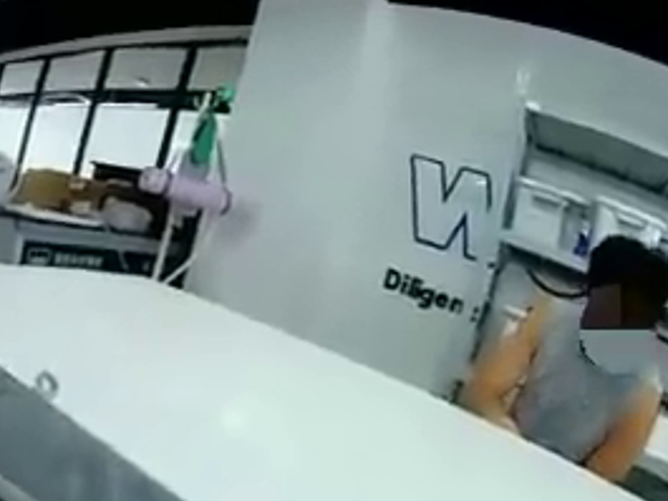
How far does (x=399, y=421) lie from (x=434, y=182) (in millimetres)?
2129

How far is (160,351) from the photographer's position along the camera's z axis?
0.69m

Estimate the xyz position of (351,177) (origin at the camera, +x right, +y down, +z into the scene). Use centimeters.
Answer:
(10.7, -39.4, 286.8)

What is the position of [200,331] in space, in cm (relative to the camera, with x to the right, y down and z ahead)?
(-23.0, 13.9, 88.8)

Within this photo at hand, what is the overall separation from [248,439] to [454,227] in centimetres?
230.4

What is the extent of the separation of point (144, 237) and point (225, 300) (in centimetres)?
58.4

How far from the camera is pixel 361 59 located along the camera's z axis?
9.628ft

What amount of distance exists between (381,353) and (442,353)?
315 mm

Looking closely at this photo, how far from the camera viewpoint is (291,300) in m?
2.87

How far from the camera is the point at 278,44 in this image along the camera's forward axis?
312.0 centimetres

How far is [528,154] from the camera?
2475mm

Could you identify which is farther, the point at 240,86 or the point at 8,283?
the point at 240,86

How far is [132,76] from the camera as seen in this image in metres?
4.21

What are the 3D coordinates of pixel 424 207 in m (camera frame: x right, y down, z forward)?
(0.474, -0.230, 2.723)

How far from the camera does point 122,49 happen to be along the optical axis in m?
4.30

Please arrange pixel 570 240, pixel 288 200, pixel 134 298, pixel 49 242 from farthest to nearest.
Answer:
1. pixel 288 200
2. pixel 49 242
3. pixel 570 240
4. pixel 134 298

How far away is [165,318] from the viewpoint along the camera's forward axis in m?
0.89

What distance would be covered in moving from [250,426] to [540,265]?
6.934ft

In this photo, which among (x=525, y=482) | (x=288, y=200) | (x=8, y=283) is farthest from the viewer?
(x=288, y=200)

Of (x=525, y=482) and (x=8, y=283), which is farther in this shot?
(x=8, y=283)

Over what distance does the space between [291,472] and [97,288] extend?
2.295ft

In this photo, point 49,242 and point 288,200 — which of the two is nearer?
point 49,242

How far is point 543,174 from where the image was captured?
95.48 inches
